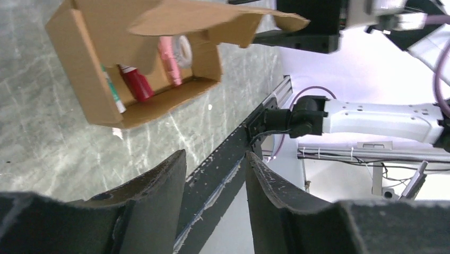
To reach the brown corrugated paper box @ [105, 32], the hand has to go left.
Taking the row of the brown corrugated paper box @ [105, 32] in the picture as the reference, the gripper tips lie below it.
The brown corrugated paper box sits 17 cm from the camera.
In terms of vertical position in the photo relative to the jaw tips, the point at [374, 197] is further down.
